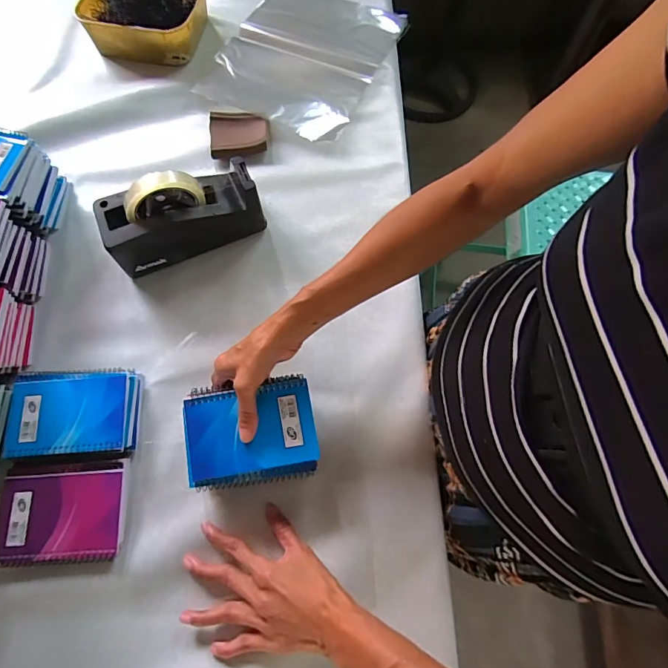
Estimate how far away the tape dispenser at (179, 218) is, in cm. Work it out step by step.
Edges: (101, 242), (256, 187)
True size: about 21.1 cm
Apparent size = sqrt((256 - 101)^2 + (242 - 187)^2) = 164 px
Focal length: about 420 px
Depth = focal length * true size / apparent size = 420 * 21.1 / 164 = 54.0 cm
